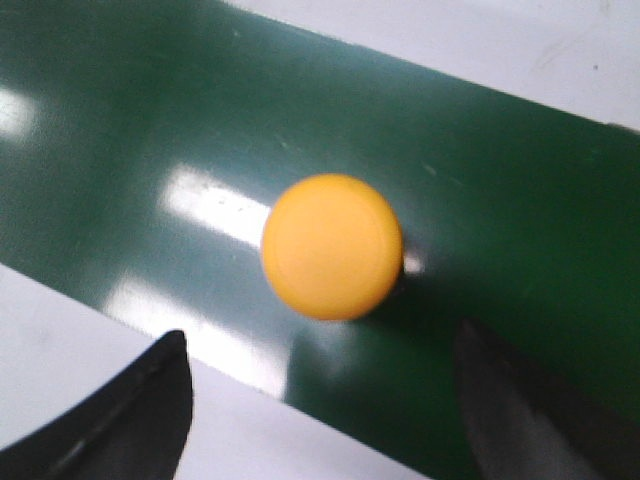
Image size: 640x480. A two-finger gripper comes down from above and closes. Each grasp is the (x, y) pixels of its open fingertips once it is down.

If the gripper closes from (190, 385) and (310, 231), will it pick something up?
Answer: No

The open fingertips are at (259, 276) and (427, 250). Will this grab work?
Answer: Yes

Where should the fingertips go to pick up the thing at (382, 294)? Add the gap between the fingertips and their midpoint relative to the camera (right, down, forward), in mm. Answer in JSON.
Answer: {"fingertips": [[284, 335], [394, 172]], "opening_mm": 60, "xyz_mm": [7, 8, 149]}

